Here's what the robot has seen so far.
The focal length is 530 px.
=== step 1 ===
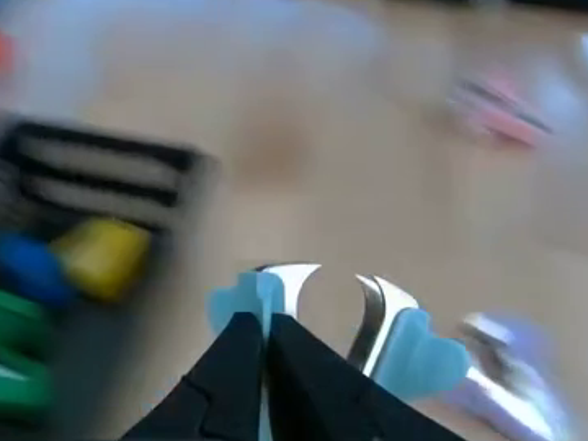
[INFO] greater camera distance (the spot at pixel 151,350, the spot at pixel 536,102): the spot at pixel 536,102
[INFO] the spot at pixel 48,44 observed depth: 397 mm
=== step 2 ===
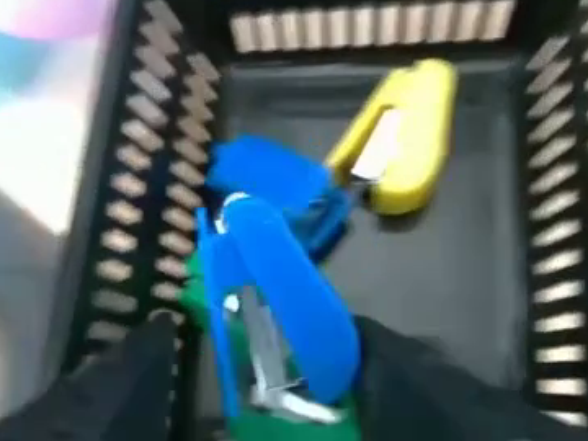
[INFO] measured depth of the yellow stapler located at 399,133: 142 mm
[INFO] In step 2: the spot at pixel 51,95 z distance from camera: 178 mm
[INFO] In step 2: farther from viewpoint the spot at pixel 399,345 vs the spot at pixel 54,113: the spot at pixel 54,113
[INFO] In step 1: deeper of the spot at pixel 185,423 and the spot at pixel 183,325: the spot at pixel 183,325
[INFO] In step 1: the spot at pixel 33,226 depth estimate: 270 mm
